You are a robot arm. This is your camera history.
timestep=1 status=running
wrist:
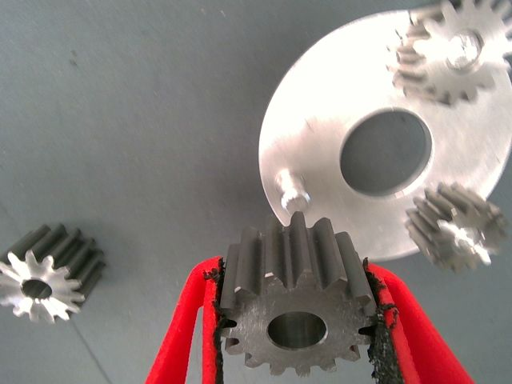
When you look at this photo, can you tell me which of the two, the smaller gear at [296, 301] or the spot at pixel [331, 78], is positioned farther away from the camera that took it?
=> the spot at pixel [331, 78]
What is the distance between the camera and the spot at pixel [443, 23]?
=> 4.7in
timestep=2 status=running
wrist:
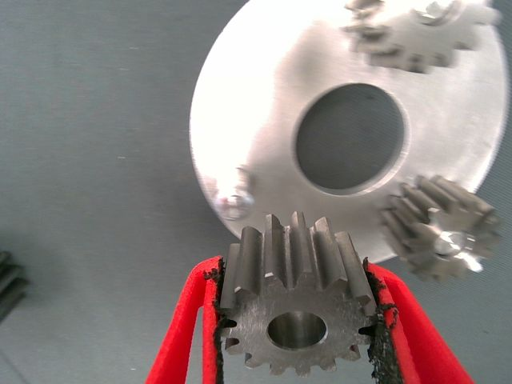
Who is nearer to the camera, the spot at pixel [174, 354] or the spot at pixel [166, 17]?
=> the spot at pixel [174, 354]
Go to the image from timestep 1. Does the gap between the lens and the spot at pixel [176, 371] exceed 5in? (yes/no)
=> no
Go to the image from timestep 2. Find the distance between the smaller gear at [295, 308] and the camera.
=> 3.0in
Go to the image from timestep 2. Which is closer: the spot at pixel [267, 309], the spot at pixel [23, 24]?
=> the spot at pixel [267, 309]
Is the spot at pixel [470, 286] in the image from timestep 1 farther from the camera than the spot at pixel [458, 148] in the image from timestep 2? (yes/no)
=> yes
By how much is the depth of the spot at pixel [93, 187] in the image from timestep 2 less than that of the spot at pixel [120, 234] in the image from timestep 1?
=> 1.8in
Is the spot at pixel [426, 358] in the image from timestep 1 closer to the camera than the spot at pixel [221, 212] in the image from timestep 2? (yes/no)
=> yes
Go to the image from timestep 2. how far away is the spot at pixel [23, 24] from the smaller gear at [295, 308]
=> 5.6in
